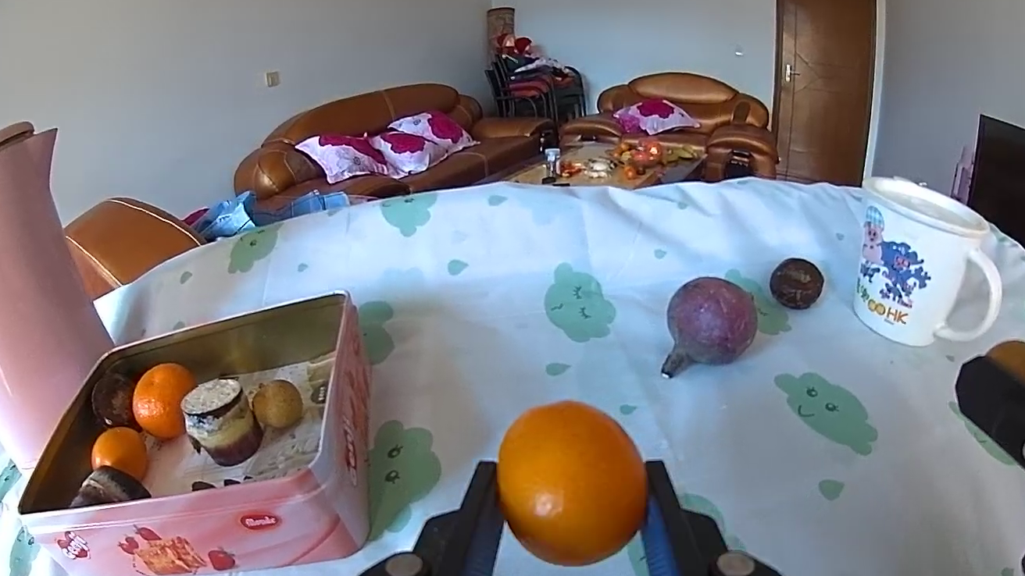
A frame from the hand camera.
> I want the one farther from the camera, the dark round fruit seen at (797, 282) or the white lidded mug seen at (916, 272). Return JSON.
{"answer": "dark round fruit"}
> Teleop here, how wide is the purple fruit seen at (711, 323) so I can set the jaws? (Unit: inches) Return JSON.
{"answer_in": 1.9}
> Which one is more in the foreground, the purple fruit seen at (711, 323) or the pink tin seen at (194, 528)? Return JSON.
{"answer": "pink tin"}
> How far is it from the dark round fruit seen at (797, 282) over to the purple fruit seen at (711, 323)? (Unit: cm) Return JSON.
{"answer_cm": 12.0}
